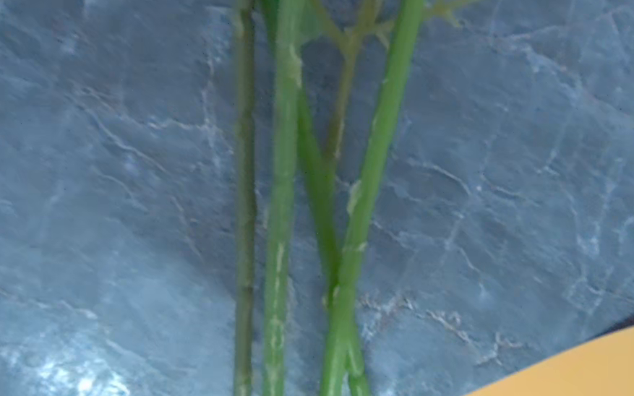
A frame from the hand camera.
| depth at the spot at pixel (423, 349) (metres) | 0.129 |
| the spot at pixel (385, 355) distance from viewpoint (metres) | 0.129 |
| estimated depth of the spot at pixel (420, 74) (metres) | 0.115 |
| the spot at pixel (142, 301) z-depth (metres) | 0.118 |
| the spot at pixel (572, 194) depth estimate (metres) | 0.125 |
